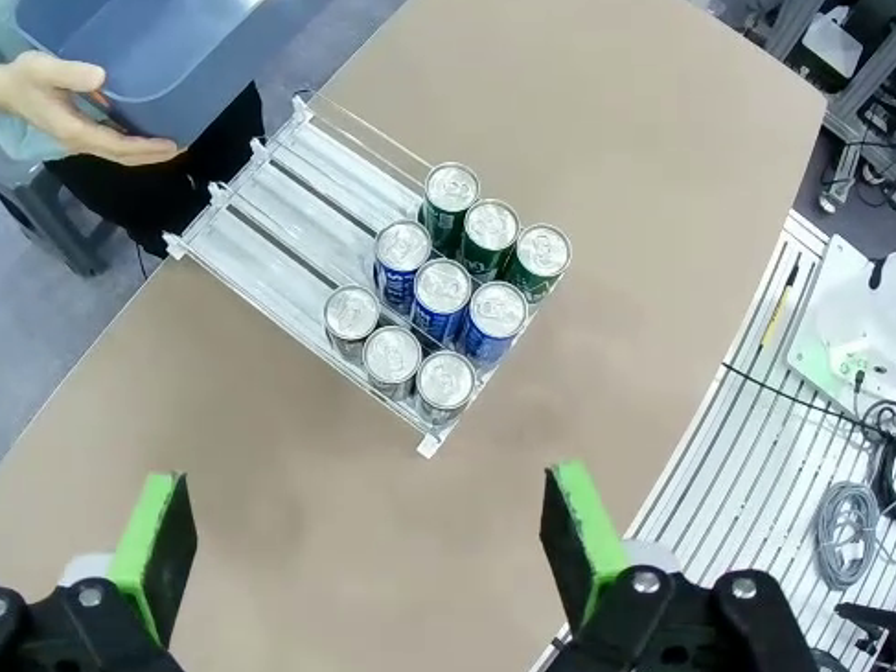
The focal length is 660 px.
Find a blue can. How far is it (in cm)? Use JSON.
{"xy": [499, 310], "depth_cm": 56.9}
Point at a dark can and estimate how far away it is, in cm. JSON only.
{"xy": [490, 221], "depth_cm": 59.9}
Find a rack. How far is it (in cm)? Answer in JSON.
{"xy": [286, 232], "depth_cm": 75.0}
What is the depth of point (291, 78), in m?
1.954
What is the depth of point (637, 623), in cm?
8.5
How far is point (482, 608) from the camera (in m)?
0.611
